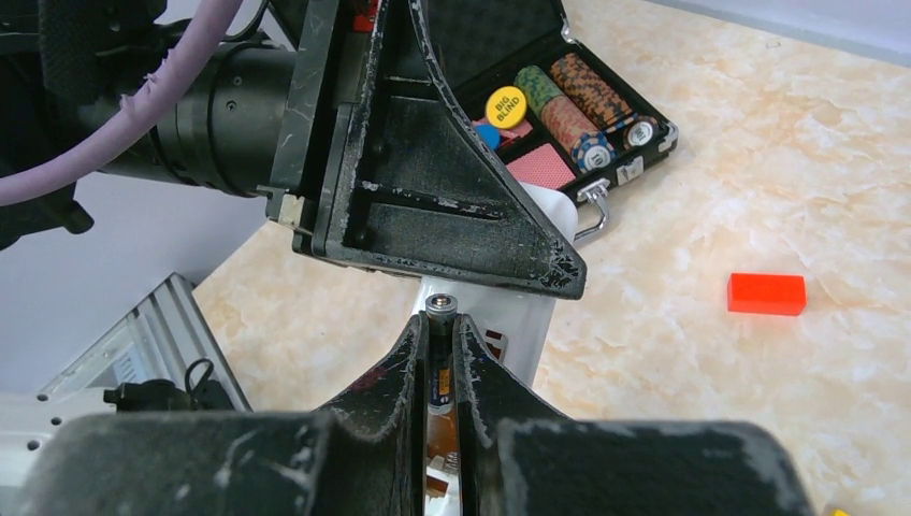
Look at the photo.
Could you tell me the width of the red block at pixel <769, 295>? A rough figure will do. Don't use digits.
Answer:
Three centimetres
